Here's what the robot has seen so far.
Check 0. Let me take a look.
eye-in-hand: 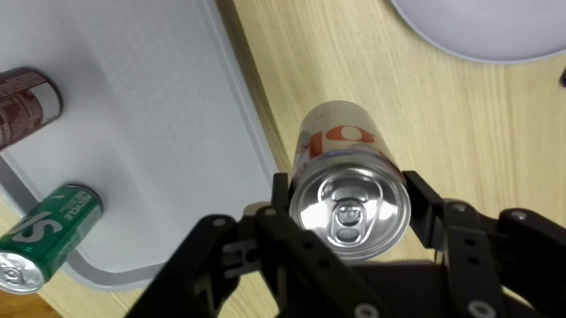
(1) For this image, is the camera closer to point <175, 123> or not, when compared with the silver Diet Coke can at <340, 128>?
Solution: No.
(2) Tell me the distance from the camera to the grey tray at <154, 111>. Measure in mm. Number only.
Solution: 324
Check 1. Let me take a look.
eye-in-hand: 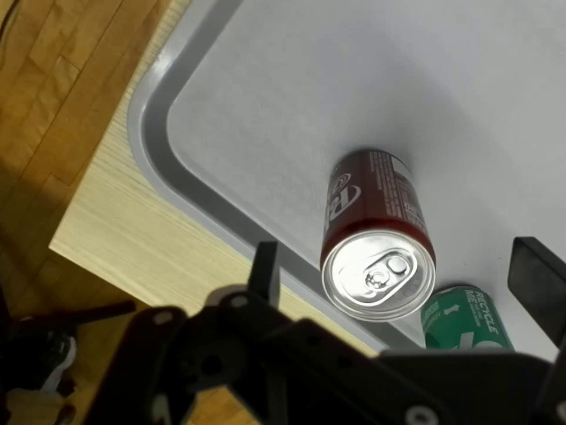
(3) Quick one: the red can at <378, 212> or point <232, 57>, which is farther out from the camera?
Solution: point <232, 57>
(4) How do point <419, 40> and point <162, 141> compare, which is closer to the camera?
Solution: point <419, 40>
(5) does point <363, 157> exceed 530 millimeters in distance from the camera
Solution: No.
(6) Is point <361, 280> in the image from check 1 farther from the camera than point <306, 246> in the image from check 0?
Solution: Yes.
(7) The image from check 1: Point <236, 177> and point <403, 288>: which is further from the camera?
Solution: point <236, 177>
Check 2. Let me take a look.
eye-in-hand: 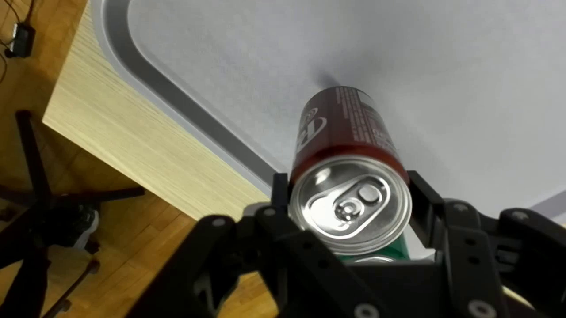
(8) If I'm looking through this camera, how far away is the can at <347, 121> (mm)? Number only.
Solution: 164
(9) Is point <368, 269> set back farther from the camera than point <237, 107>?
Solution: No.
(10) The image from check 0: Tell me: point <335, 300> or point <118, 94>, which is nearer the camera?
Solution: point <335, 300>
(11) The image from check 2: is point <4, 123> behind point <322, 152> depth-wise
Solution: Yes.
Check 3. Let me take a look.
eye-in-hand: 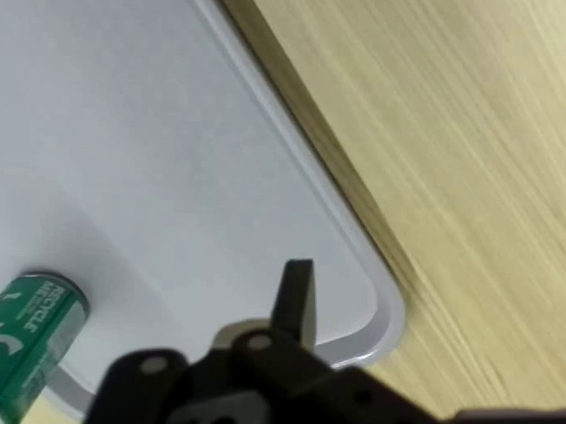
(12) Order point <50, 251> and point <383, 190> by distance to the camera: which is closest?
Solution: point <383, 190>
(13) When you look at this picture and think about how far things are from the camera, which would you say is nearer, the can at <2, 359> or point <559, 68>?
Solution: point <559, 68>
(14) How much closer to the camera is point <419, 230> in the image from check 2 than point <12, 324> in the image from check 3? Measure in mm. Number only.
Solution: 253
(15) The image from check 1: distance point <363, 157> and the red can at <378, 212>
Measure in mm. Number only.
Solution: 76
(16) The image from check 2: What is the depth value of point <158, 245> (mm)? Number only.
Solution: 1526
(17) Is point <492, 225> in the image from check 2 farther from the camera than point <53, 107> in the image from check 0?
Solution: No.
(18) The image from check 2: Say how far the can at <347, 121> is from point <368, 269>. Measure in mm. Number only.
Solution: 87
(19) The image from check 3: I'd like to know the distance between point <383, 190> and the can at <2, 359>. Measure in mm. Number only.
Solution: 246
